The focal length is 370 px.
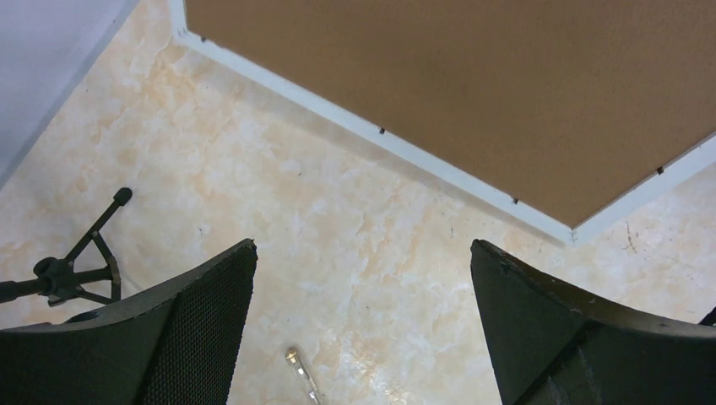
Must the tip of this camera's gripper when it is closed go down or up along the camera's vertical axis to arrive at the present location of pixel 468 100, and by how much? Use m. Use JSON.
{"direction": "up", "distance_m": 0.105}

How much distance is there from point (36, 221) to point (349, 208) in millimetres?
414

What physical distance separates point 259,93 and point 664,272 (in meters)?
0.461

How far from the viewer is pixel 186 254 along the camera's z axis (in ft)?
1.413

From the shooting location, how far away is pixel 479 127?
319 millimetres

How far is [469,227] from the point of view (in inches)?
14.97

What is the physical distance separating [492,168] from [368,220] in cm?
13.8

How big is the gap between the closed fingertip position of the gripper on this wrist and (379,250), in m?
0.248

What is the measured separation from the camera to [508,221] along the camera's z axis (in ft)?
1.228

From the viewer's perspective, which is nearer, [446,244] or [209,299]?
[209,299]

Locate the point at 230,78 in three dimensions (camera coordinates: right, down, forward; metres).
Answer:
(-0.158, -0.147, 0.428)

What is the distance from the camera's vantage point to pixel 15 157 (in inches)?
18.63

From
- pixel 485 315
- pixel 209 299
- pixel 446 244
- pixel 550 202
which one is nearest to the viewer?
pixel 209 299

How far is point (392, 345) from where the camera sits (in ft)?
1.277

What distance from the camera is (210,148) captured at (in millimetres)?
429

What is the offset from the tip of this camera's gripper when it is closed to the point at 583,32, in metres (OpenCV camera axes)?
(0.140, -0.128, 0.081)

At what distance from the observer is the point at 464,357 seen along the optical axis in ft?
1.237

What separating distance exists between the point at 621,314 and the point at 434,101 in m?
0.265

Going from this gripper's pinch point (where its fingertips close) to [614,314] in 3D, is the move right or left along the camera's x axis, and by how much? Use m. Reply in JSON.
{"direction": "right", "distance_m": 0.057}

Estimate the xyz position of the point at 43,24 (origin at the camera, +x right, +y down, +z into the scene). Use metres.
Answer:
(-0.360, -0.200, 0.406)

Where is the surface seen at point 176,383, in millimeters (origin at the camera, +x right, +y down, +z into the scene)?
(-44, 43, 86)

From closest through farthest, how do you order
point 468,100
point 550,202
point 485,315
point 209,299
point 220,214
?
point 209,299 → point 485,315 → point 468,100 → point 550,202 → point 220,214

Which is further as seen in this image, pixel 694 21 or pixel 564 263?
pixel 564 263

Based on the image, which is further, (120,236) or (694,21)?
(120,236)

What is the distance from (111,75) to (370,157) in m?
0.347

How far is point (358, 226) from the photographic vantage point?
1.308ft

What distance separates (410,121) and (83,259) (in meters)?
0.438
